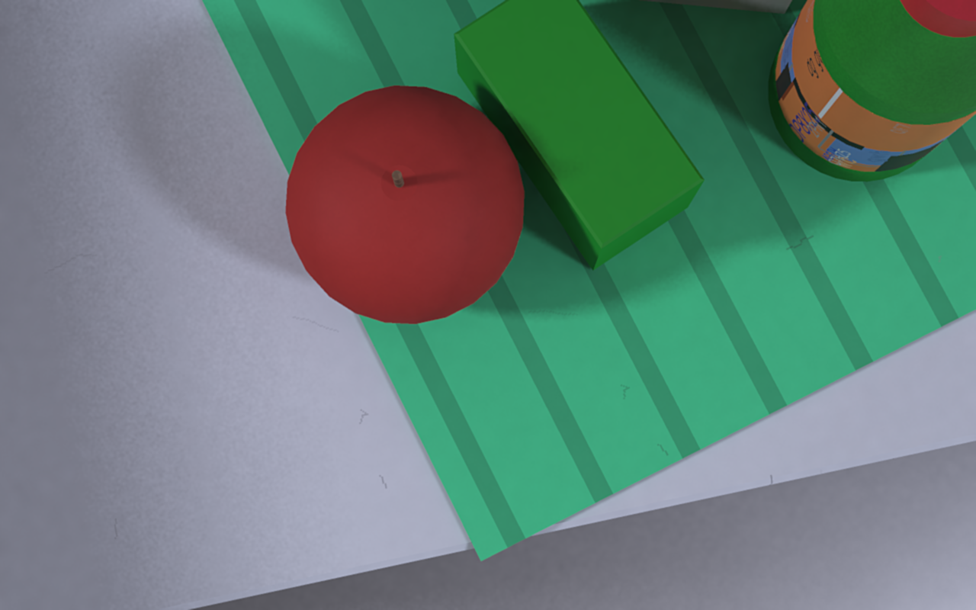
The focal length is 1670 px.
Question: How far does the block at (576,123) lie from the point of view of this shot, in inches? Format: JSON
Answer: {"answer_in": 18.0}

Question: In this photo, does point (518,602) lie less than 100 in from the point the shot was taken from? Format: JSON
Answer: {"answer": true}

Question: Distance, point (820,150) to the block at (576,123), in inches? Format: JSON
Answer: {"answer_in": 2.9}

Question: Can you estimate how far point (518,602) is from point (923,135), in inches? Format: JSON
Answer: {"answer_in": 29.7}

